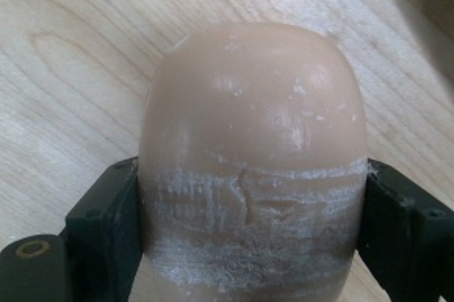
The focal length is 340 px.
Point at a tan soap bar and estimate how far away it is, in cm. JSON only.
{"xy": [252, 177], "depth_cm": 6.7}
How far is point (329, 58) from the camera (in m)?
0.07
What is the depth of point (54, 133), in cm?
11.2
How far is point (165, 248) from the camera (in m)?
0.07
